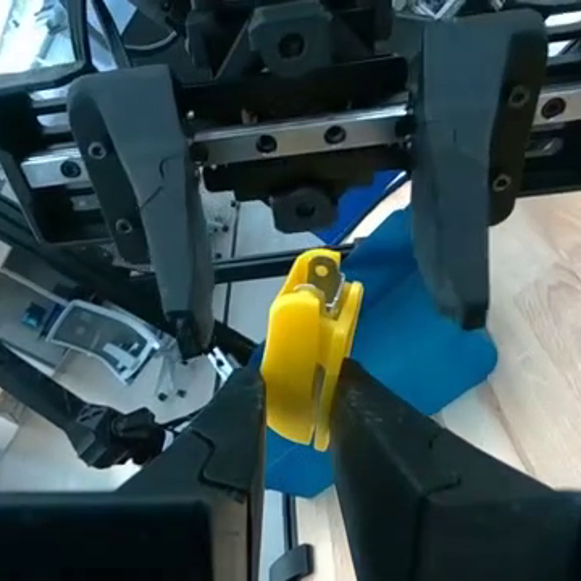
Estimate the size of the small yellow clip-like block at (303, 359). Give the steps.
Actual span ≈ 3.8 cm
Edges: (287, 438), (327, 250)
Span in pixels = √((327 - 287)² + (438 - 250)²) = 192 px
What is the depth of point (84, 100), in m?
0.139
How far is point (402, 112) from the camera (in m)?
0.147
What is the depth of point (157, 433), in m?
0.753
